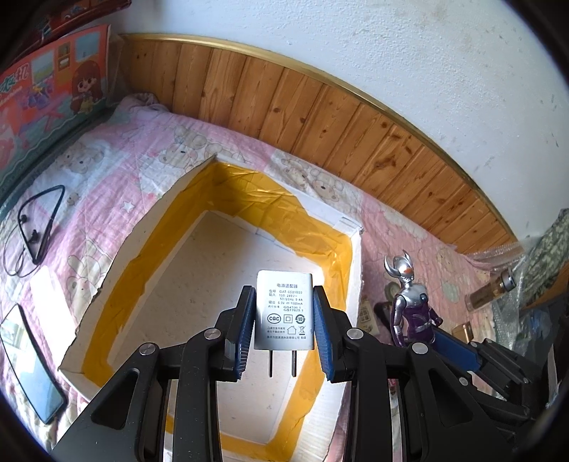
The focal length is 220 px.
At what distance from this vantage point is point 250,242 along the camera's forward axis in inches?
13.74

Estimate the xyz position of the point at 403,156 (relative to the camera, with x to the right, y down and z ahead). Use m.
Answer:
(0.302, -0.196, 0.462)

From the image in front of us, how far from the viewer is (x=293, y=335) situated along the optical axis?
102mm

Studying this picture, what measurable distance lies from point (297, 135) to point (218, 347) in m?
0.515

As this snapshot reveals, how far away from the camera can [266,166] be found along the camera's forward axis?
0.466 meters

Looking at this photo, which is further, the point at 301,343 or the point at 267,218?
the point at 267,218

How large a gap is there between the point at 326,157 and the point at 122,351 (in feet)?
1.869

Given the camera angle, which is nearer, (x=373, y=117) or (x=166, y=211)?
(x=166, y=211)

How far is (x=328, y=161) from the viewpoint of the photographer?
53.2 cm

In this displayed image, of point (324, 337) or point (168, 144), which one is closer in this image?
point (324, 337)

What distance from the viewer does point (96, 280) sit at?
221 mm

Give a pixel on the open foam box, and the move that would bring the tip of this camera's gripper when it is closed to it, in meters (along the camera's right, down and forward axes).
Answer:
(350,270), offset (0.086, 0.009, 0.132)

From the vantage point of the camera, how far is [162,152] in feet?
1.290

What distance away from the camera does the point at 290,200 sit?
0.288 metres

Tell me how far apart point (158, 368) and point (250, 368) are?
0.713 feet

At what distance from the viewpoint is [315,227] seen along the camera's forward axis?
310 millimetres

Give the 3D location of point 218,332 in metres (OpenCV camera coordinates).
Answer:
(-0.026, 0.039, 0.080)

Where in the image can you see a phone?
[30, 366]

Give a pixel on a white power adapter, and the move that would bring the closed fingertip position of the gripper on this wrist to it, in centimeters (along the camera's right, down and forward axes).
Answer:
(285, 309), offset (0.2, 0.3, -2.4)

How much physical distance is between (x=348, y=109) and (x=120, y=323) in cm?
55.6
